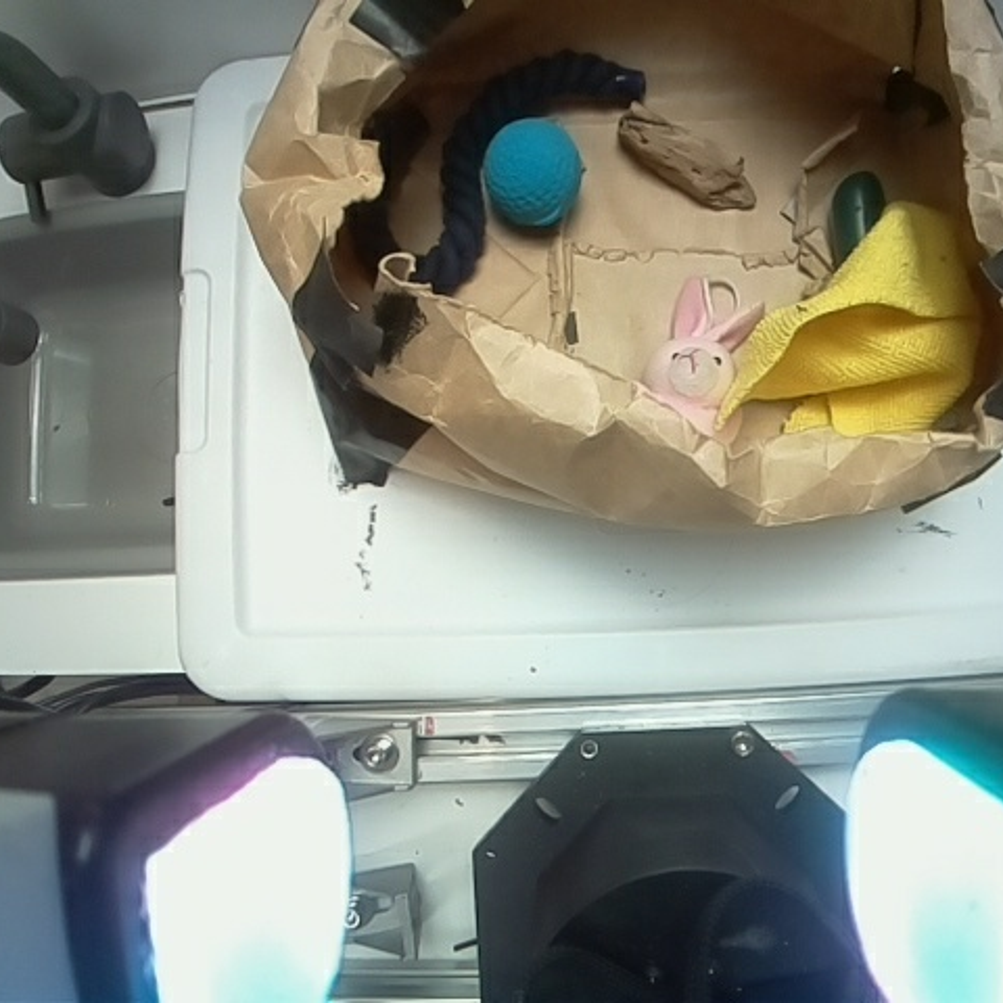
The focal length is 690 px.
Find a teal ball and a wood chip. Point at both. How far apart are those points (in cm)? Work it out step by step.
Teal ball: at (533, 168), depth ≈ 26.9 cm
Wood chip: at (686, 159), depth ≈ 29.2 cm
Difference in the image plane ≈ 6.6 cm
Depth difference = 29.2 − 26.9 = 2.3 cm
Distance = √(difference in the image plane² + depth difference²) = √(6.6² + 2.3²) = 7.0 cm
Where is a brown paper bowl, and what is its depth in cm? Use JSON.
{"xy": [569, 431], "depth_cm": 18.2}
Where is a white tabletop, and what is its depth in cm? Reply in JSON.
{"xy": [650, 584], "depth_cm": 29.4}
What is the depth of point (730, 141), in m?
0.307
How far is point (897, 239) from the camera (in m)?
0.243
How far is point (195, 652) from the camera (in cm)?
29.6
